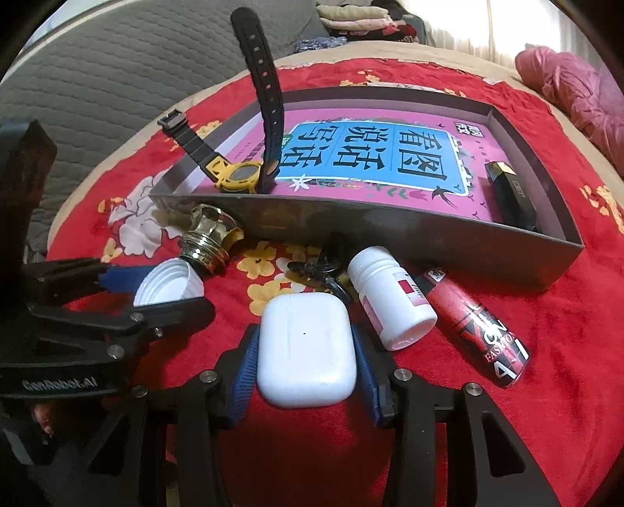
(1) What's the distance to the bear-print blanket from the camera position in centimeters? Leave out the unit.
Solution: can't see any bear-print blanket
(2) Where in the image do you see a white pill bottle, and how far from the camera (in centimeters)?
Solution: (x=390, y=296), 9.4 centimeters
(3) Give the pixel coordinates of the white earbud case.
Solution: (x=306, y=347)
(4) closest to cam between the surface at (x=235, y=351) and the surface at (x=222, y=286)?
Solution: surface at (x=235, y=351)
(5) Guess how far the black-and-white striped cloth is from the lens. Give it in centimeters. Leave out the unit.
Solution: black-and-white striped cloth not visible
